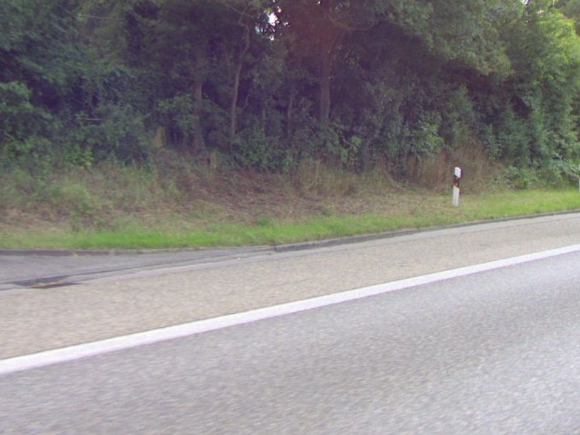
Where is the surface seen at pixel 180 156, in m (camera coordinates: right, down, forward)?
(-2.33, -1.26, 15.70)

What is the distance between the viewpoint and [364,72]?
65.2 feet

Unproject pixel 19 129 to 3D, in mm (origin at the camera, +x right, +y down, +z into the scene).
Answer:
(-5044, -1559, 13115)

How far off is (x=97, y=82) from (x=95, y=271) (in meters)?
6.63

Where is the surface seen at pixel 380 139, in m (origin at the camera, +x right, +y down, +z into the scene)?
(2.48, -2.16, 21.71)

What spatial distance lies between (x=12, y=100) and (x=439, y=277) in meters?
7.35

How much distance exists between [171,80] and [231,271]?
313 inches

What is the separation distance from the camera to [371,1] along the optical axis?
732 inches

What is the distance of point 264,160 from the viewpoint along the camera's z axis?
678 inches

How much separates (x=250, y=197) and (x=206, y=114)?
2.99 metres

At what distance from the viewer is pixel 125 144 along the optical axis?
50.1 ft

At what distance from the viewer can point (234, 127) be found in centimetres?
1883

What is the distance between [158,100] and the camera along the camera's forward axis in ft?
52.7

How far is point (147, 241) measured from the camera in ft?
35.1

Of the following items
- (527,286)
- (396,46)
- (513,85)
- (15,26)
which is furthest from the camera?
(513,85)

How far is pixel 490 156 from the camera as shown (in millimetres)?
26828

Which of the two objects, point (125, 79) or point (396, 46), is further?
point (396, 46)

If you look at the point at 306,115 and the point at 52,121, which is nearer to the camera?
the point at 52,121

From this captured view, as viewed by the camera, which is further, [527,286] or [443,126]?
[443,126]

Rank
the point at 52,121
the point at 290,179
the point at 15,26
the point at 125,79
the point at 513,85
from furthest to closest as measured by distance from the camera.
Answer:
the point at 513,85, the point at 290,179, the point at 125,79, the point at 52,121, the point at 15,26

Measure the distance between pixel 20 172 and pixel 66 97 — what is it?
309 cm

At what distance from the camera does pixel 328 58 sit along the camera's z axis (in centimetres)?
1908

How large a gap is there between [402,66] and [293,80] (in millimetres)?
6643
